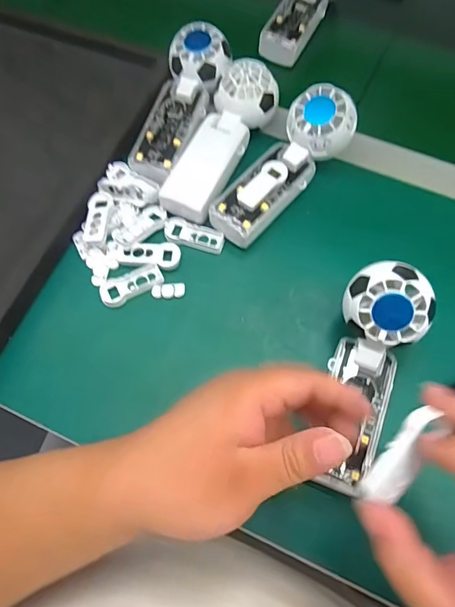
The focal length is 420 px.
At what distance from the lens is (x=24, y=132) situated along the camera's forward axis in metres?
0.421

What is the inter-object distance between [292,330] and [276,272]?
0.058 m

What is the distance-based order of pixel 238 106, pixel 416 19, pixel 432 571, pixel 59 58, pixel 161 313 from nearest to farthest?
1. pixel 432 571
2. pixel 161 313
3. pixel 238 106
4. pixel 59 58
5. pixel 416 19

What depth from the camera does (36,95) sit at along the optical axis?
444mm

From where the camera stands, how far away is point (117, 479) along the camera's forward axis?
0.216 m

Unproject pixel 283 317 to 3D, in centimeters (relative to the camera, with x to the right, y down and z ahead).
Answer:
(4.9, 1.2, 37.0)

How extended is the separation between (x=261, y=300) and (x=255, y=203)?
0.284ft

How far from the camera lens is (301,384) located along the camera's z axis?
0.774 ft

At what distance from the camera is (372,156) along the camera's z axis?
415mm

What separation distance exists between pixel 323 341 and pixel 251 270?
91 mm

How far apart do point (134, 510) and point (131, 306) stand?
0.191 meters

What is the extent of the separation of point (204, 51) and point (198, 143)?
0.312 feet

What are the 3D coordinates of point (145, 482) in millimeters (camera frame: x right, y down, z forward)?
(-41, 90, 212)

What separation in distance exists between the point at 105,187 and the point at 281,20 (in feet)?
0.932

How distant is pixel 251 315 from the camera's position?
1.218 feet

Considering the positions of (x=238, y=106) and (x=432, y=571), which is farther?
(x=238, y=106)

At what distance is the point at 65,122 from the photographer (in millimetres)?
436

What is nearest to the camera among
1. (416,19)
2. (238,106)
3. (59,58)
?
(238,106)

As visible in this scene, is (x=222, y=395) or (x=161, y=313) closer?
(x=222, y=395)

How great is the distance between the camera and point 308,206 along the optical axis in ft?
1.351

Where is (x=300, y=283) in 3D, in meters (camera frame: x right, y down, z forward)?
(0.066, -0.018, 0.385)

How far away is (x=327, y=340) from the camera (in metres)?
0.363

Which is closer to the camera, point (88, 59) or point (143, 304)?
point (143, 304)
